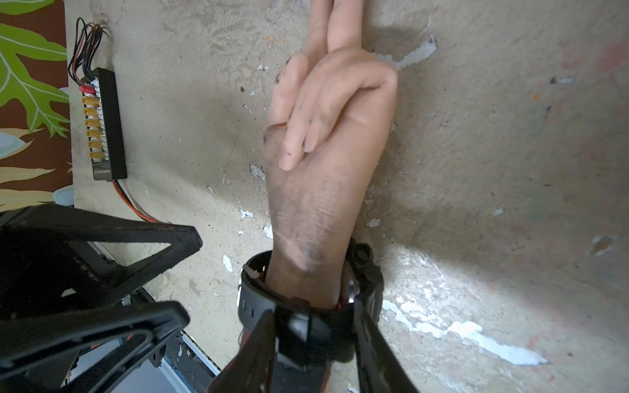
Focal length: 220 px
**Question:** What's the z-distance of point column 325, row 225 from the camera?
**Answer:** 10.5 cm.

**Question:** Tell me which of point column 568, row 106 and point column 184, row 358 sits nearer to the lens.
**Answer:** Point column 568, row 106.

**Question:** Let me know whether point column 336, row 373 is farther from the camera than 43 cm. (yes/no)
**Answer:** No.

**Question:** If you measured straight from point column 358, row 366 to point column 336, row 373 with a ruler, what would you get?
**Answer:** 11.6 cm.

**Question:** Depth check: is point column 64, row 238 in front of point column 93, row 156 from the camera's point of view? (yes/no)
**Answer:** Yes.

**Question:** How far is it from point column 568, row 106 over to point column 93, row 156?
**Answer:** 47.6 cm.

